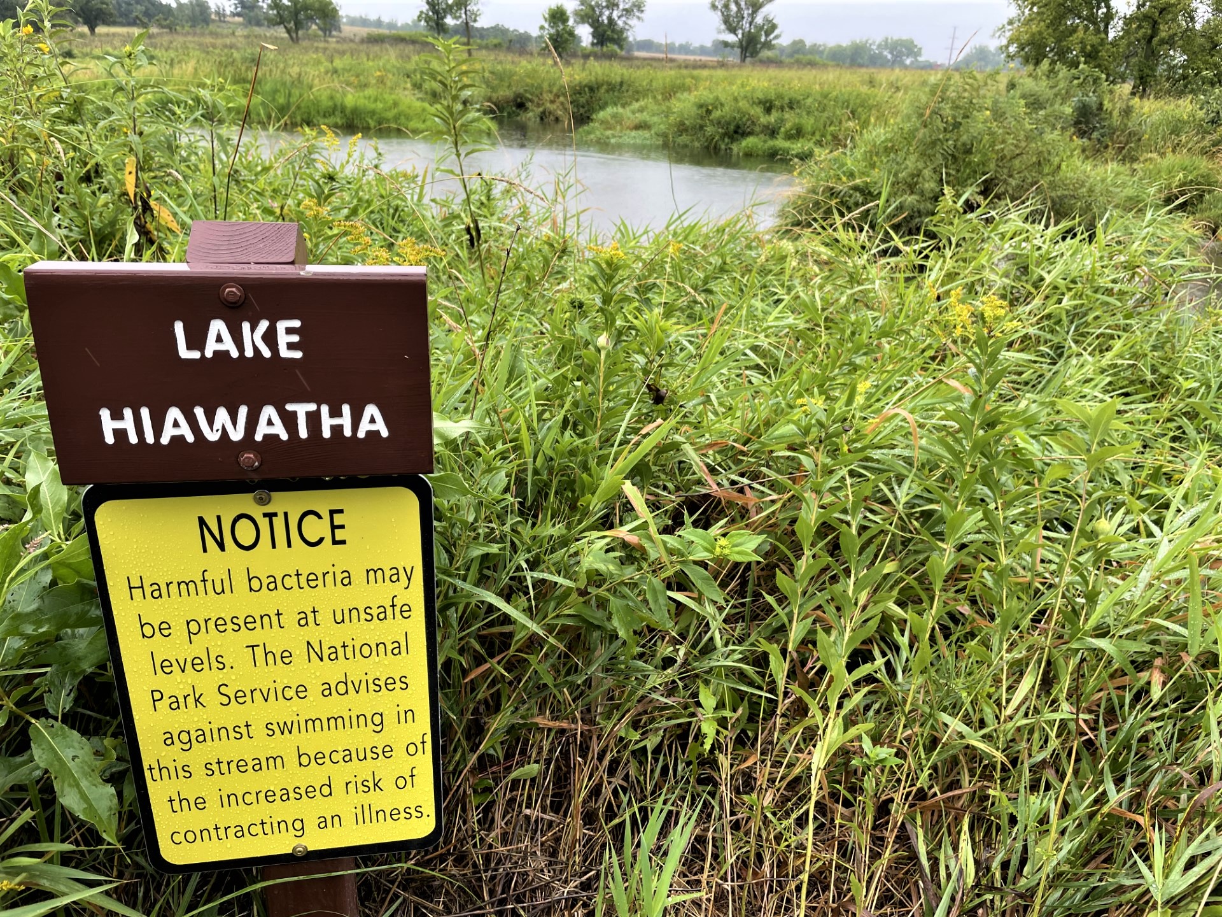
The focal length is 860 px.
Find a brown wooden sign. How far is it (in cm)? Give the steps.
Pixel: (231, 367)
Opposite edges: (41, 363), (426, 374)
Span in the image = √((426 − 41)² + (374 − 363)²) = 385 px
True span ≈ 28.8 cm
Distance = focal length × true span ÷ span in the image = 860 × 28.8 ÷ 385 = 64.3 cm
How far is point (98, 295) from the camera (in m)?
0.61
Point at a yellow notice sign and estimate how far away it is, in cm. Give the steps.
Pixel: (273, 664)
Opposite edges: (229, 484), (321, 855)
Span in the image = √((321 − 229)² + (855 − 484)²) = 382 px
True span ≈ 33.1 cm
Distance = focal length × true span ÷ span in the image = 860 × 33.1 ÷ 382 = 74.5 cm
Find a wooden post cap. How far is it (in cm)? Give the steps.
Pixel: (245, 242)
Opposite edges: (187, 242), (305, 244)
Span in the image = √((305 − 187)² + (244 − 242)²) = 118 px
True span ≈ 8.8 cm
Distance = focal length × true span ÷ span in the image = 860 × 8.8 ÷ 118 = 64.1 cm
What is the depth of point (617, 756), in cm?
104.0
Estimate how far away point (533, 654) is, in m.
1.02
